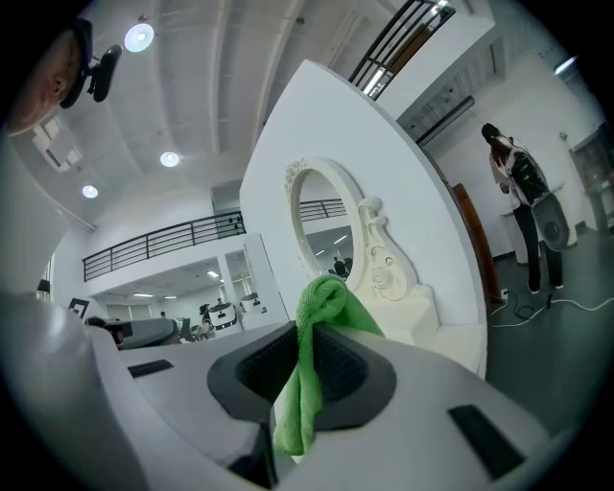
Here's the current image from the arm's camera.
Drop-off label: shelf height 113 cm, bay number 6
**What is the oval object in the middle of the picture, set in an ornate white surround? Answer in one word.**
Mirror

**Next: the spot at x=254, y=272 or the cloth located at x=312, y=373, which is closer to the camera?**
The cloth located at x=312, y=373, it seems.

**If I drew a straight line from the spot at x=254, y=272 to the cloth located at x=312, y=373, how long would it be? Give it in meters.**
It's about 2.02 meters.

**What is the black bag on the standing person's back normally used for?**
Carrying belongings

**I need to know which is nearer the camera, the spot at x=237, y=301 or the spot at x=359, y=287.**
The spot at x=359, y=287, it seems.

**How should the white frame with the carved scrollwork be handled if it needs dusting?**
Wipe it gently, avoiding the carved edges

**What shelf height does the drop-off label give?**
The label gives a shelf height of 113 cm.

